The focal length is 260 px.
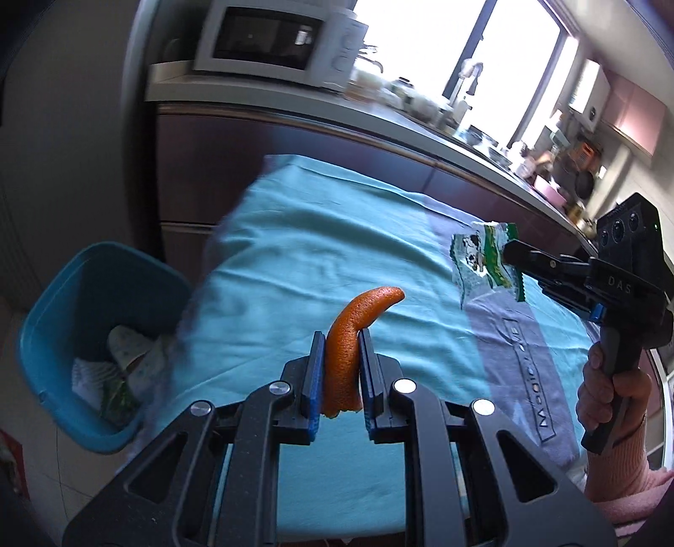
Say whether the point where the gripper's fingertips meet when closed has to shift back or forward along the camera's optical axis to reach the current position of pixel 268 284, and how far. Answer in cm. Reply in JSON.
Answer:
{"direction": "forward", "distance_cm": 6.4}

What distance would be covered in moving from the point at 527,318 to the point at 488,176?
23.54 inches

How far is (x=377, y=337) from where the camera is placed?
0.641 ft

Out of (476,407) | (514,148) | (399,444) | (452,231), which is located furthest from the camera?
(514,148)

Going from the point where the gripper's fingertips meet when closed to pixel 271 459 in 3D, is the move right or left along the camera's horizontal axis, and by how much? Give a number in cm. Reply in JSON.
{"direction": "left", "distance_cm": 1.6}

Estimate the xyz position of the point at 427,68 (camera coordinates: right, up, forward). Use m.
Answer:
(0.450, 1.029, 0.957)

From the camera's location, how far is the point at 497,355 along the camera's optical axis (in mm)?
226

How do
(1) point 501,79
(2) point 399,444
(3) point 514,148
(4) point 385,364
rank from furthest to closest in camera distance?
(3) point 514,148 > (1) point 501,79 > (2) point 399,444 > (4) point 385,364

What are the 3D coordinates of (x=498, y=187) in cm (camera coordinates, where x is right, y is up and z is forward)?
(56.0, 29.5, 75.3)

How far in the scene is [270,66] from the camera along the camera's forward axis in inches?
20.16

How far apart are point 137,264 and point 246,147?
387 millimetres

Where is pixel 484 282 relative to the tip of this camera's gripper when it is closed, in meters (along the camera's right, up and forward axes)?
(0.089, 0.028, 0.011)

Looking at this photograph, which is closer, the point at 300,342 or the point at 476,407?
the point at 476,407

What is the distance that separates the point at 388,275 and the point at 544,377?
9.47 inches

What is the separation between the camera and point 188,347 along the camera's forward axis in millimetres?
140

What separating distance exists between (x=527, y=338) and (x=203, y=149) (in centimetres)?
68.8

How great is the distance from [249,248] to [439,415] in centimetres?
19.0

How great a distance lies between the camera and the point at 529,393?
0.201 m

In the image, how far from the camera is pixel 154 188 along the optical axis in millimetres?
526

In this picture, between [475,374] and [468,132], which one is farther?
[468,132]

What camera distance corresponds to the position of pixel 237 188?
1.883ft

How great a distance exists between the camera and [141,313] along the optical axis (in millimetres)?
275

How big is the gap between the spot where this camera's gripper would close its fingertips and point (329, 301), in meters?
0.074

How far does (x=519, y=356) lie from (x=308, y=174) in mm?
361

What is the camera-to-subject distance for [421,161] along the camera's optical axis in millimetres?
628

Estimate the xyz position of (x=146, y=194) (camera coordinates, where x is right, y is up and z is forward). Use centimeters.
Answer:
(-48.5, 19.6, 50.2)

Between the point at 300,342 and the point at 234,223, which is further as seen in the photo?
the point at 234,223
